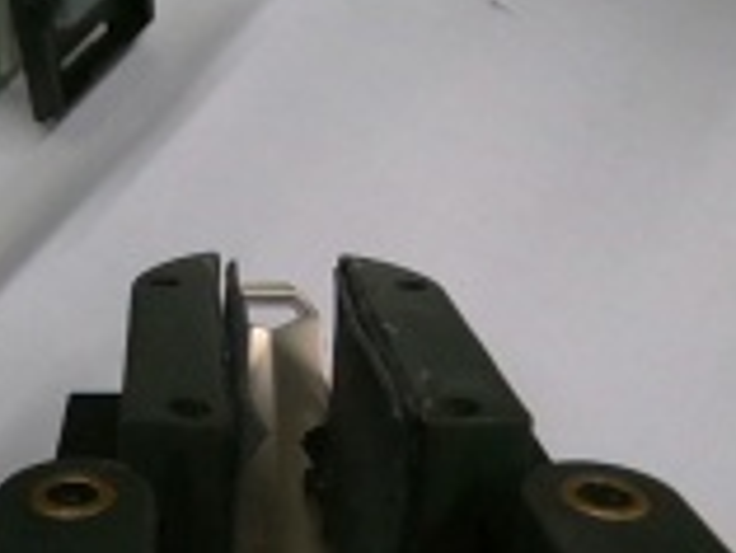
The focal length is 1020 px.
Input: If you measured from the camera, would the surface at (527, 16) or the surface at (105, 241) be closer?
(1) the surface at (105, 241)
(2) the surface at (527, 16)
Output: (1) the surface at (105, 241)
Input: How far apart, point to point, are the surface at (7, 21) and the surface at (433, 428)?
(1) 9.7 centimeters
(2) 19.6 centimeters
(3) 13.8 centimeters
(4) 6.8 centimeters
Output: (1) 9.7 centimeters
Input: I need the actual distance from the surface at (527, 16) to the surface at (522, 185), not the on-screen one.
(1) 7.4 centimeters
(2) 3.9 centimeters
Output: (2) 3.9 centimeters
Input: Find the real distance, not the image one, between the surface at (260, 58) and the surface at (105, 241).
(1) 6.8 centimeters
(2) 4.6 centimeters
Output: (2) 4.6 centimeters
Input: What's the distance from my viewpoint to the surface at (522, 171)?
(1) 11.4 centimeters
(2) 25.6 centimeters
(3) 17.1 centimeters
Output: (3) 17.1 centimeters
